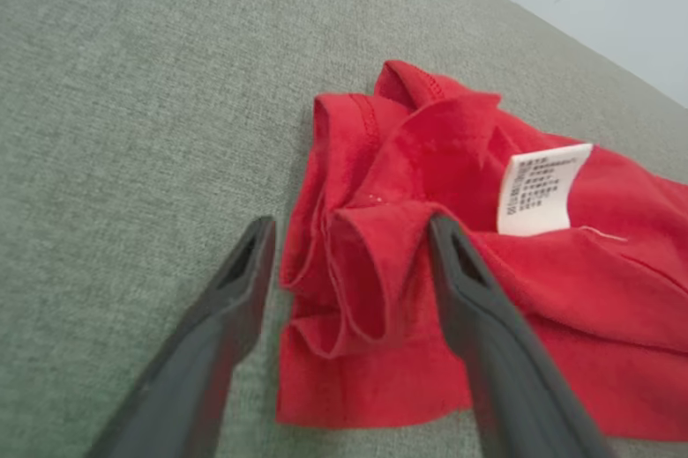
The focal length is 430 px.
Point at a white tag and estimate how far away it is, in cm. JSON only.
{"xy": [540, 174], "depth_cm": 12.3}
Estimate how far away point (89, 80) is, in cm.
12.2
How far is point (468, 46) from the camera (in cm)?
23.2
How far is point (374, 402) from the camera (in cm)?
11.3
